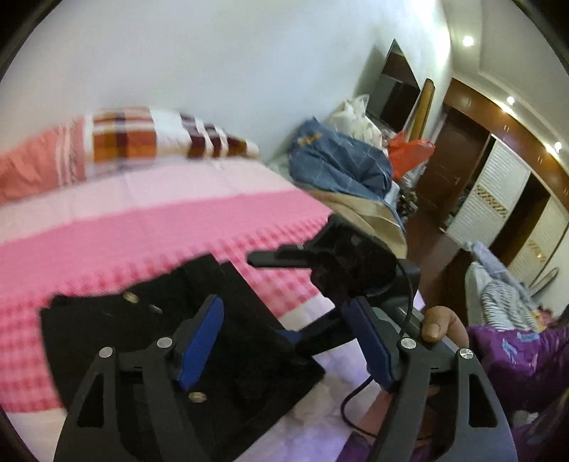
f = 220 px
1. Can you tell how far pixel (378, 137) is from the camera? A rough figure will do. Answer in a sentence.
The depth is 1.01 metres.
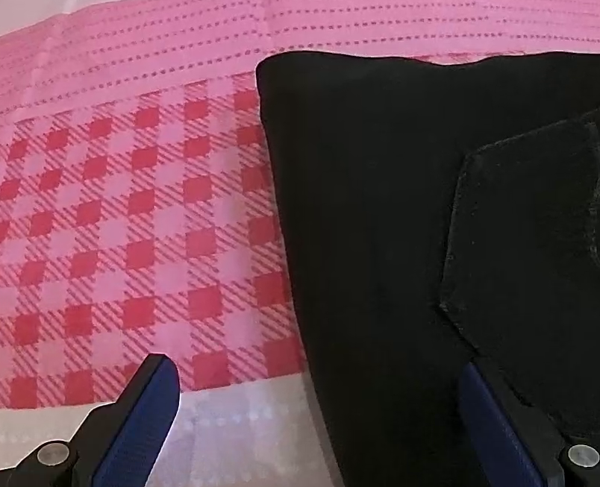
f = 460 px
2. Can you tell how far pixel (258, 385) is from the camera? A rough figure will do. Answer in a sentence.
The depth is 0.16 metres.
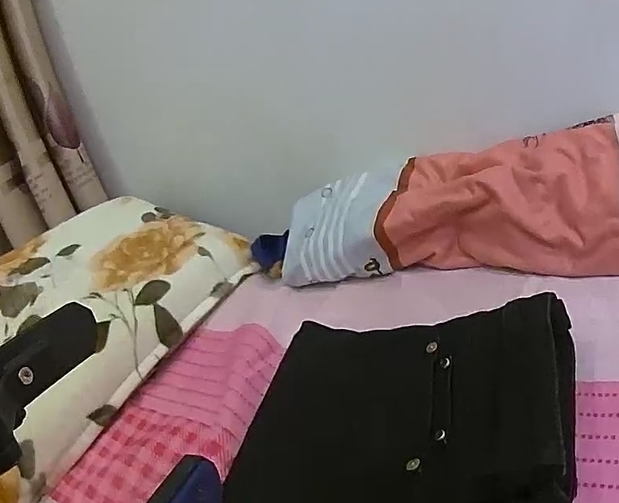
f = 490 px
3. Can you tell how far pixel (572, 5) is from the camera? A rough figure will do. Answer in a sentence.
The depth is 0.46 metres.
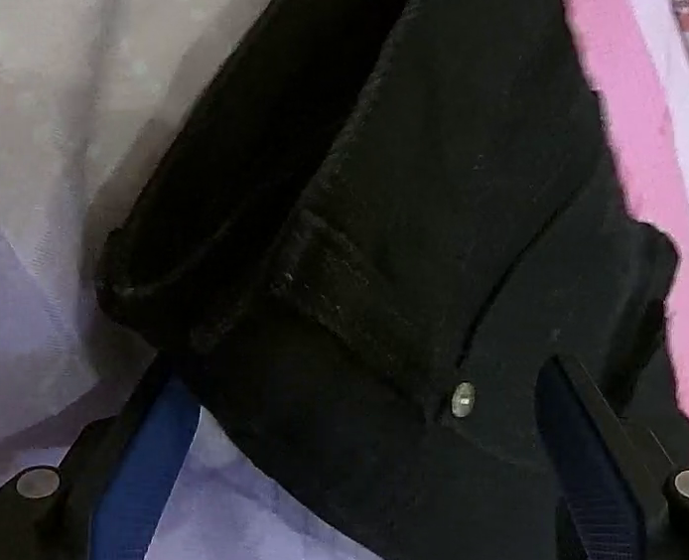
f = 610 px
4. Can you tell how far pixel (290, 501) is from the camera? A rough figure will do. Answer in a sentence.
The depth is 0.15 metres.
